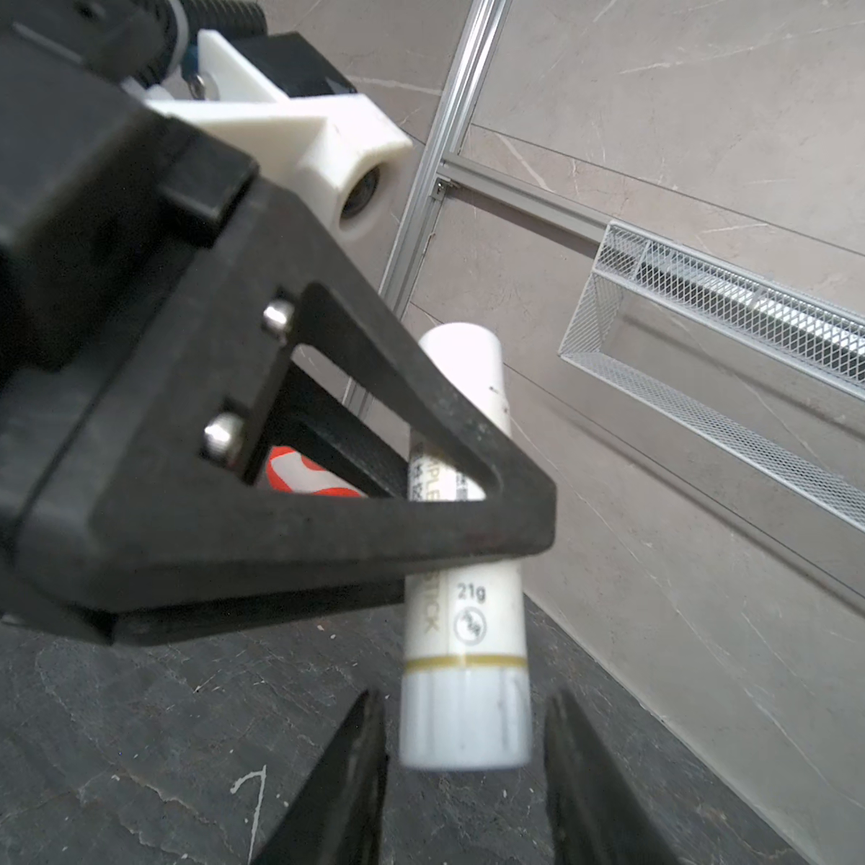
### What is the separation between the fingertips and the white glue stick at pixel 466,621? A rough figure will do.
0.02 meters

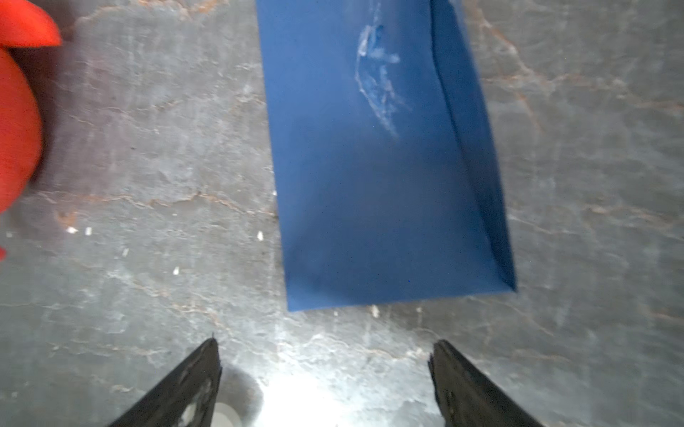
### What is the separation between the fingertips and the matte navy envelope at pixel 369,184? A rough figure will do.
0.08 meters

